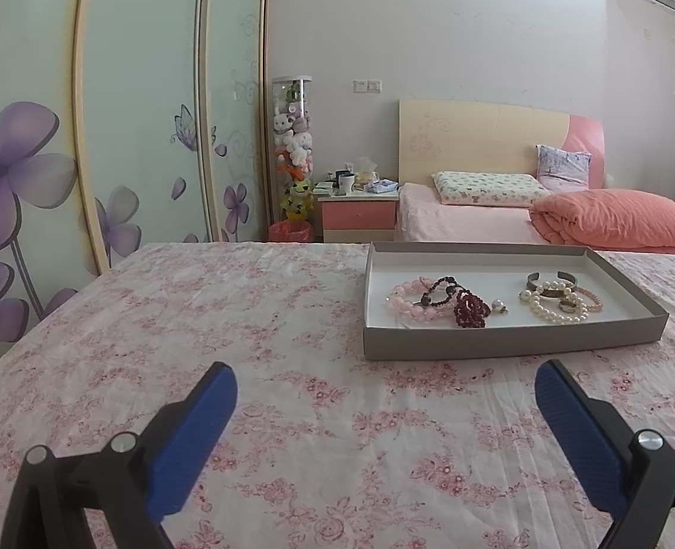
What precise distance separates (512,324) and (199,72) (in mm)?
1591

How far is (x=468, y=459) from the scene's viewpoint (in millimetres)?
204

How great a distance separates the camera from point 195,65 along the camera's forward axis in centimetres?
131.9

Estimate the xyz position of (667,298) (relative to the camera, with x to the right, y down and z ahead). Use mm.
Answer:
(448, 37, 344)

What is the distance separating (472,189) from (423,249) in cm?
152.2

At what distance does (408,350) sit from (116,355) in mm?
293

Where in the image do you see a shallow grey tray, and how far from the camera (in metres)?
(507, 344), 0.285 metres

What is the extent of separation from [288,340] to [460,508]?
22.0cm

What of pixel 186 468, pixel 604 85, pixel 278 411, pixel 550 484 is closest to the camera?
pixel 186 468

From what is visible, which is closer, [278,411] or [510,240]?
[278,411]

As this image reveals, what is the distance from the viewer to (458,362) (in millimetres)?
296

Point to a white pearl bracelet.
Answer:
(557, 314)

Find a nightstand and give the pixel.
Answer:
(356, 214)

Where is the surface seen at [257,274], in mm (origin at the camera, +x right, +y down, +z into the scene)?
(-108, 0, 482)

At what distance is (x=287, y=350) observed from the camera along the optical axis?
1.080 feet

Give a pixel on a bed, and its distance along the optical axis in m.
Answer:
(507, 220), 1.596 m

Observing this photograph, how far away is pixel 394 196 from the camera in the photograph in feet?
6.582

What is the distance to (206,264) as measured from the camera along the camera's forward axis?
1.707 feet

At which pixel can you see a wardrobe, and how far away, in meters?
(94,116), 0.808 meters

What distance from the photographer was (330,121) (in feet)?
7.241

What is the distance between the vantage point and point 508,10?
1725 millimetres

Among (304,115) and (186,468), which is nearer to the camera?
(186,468)

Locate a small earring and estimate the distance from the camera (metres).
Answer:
(499, 305), 0.357 metres
